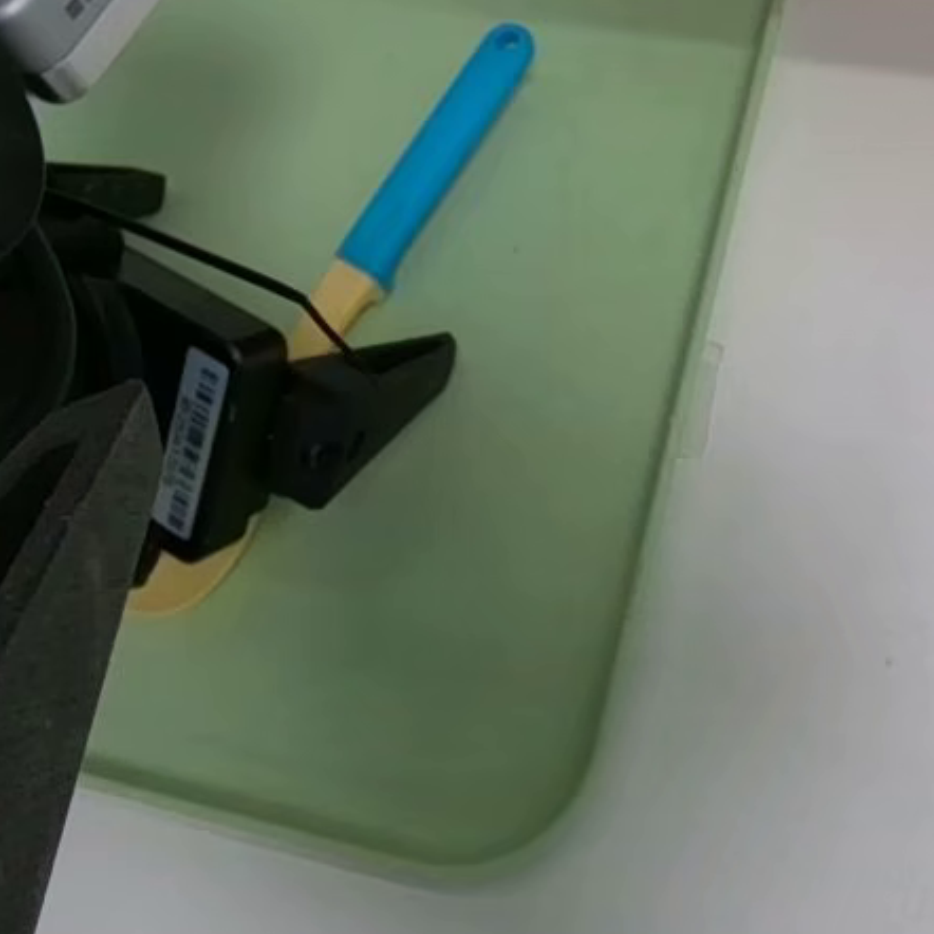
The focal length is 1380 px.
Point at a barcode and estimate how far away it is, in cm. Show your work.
Location: (203, 377)
Edge pixels: (170, 531), (209, 358)
Size in the image = sqrt((209 - 170)^2 + (531 - 358)^2) = 177 px
True size: about 3.7 cm
Distance = focal length * true size / size in the image = 1380 * 3.7 / 177 = 28.8 cm
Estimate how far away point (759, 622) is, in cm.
31.5
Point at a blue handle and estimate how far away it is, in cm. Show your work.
Location: (449, 140)
Edge pixels: (362, 272), (516, 27)
Size in the image = sqrt((516 - 362)^2 + (272 - 27)^2) = 289 px
True size: about 7.8 cm
Distance = focal length * true size / size in the image = 1380 * 7.8 / 289 = 37.2 cm
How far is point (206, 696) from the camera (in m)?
0.328
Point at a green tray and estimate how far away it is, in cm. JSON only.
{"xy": [364, 704], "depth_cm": 32.1}
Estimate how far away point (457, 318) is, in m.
0.351
